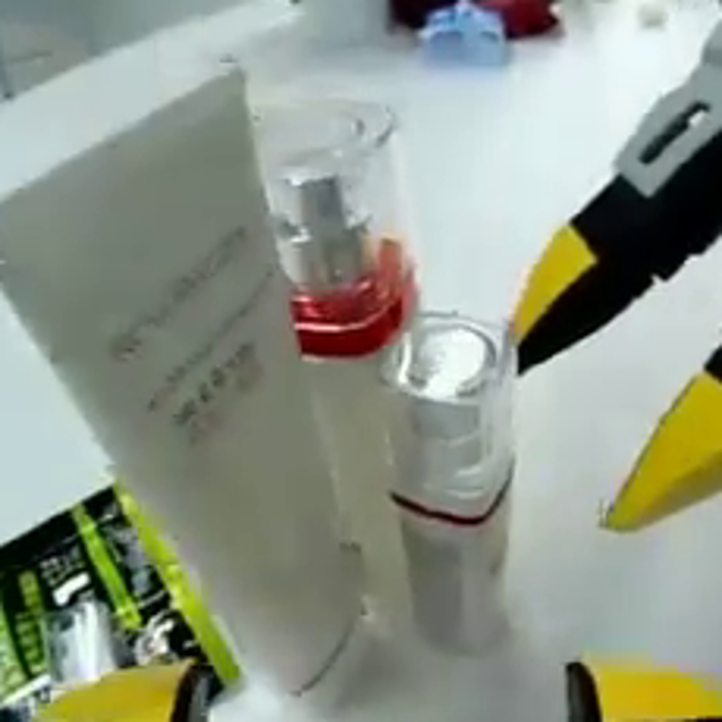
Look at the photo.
What gripper opening do I need for the small white bottle located at (x=450, y=371) (cm)? Round it. Answer: Approx. 3 cm.
depth of the small white bottle located at (x=450, y=371)
(in cm) Round it. Answer: Approx. 15 cm.
